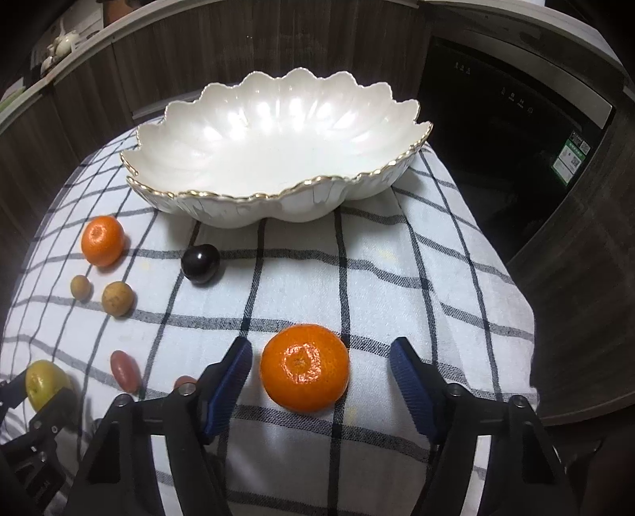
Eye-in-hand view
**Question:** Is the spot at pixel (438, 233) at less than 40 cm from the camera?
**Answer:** yep

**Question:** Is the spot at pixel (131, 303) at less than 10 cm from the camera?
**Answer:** nope

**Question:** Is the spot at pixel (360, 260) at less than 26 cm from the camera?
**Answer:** yep

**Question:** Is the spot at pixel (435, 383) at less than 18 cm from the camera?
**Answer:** yep

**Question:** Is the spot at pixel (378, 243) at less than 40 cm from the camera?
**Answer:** yep

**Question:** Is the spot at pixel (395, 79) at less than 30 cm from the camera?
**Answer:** nope

